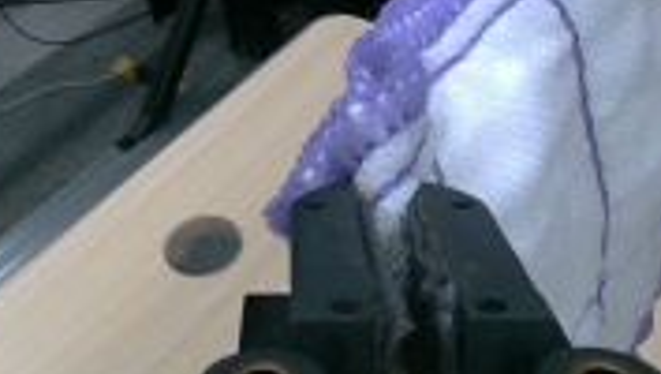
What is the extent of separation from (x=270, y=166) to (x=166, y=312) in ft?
0.424

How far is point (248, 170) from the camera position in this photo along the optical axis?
54.9 cm

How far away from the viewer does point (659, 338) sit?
0.434 meters

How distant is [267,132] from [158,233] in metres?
0.111

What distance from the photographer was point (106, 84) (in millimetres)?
1645

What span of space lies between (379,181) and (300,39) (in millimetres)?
556

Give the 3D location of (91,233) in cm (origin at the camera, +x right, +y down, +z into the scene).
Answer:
(-15.4, 3.0, 51.9)

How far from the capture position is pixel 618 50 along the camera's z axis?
148 mm

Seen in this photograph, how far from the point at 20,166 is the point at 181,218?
108.3cm

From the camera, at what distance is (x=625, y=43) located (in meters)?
0.149

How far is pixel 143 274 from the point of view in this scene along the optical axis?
1.611 ft

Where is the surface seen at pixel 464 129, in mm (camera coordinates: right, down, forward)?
(20, -9, 123)

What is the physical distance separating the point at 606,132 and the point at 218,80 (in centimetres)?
148.9

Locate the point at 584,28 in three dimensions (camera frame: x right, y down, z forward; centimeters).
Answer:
(4.5, -2.8, 14.3)

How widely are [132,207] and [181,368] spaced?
133mm

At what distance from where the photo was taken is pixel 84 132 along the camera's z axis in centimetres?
154.7

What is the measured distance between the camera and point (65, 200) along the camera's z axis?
4.621ft

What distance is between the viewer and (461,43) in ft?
0.429
